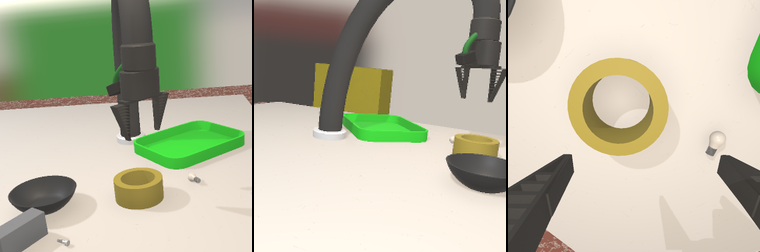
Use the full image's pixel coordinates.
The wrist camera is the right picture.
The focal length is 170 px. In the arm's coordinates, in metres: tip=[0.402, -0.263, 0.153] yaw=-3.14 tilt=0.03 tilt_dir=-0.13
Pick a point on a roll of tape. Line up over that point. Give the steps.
Roll of tape: at (606, 132)
Going straight down, the gripper lands at: (639, 104)
Offset right in the picture ~ -0.041 m
Offset up in the picture ~ -0.031 m
Picture right, in the arm's axes = (cos(yaw), sin(yaw)) = (cos(-3.14), sin(-3.14)) = (-1.000, -0.002)
Picture up, in the arm's axes = (-sin(yaw), cos(yaw)) = (0.002, -1.000)
Move = offset right * picture right + offset up * picture up = -0.041 * (-1.000, -0.002) + (-0.031) * (0.002, -1.000) = (0.041, 0.031) m
New position = tip + move = (0.402, -0.263) + (0.041, 0.031) = (0.443, -0.232) m
Length of the move = sqrt(0.041**2 + 0.031**2) = 0.051 m
Lined up before moving (within 0.02 m)? 0.051 >= 0.02, so no
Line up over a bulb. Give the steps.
Bulb: at (715, 142)
Going straight down, the gripper lands at: (639, 104)
Offset right in the picture ~ 0.100 m
Offset up in the picture ~ -0.045 m
Picture right, in the arm's axes = (cos(yaw), sin(yaw)) = (cos(-3.14), sin(-3.14)) = (-1.000, -0.002)
Picture up, in the arm's axes = (-sin(yaw), cos(yaw)) = (0.002, -1.000)
Move = offset right * picture right + offset up * picture up = 0.100 * (-1.000, -0.002) + (-0.045) * (0.002, -1.000) = (-0.100, 0.045) m
New position = tip + move = (0.402, -0.263) + (-0.100, 0.045) = (0.302, -0.218) m
Length of the move = sqrt((-0.100)**2 + 0.045**2) = 0.110 m
Lined up before moving (within 0.02 m)? 0.110 >= 0.02, so no
